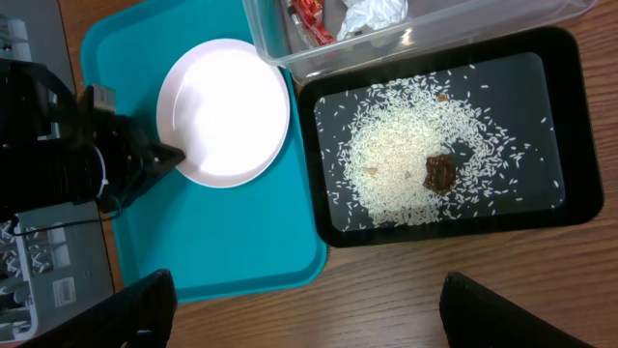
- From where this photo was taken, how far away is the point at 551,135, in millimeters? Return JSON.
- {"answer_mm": 319}
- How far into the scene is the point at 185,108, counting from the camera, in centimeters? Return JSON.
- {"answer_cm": 42.4}
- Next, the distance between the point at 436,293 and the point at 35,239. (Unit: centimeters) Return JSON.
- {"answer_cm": 49.3}
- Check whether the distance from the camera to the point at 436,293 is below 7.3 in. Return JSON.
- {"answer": false}
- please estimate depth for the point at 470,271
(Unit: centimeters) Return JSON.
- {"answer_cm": 34.4}
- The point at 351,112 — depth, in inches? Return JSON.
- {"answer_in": 14.7}
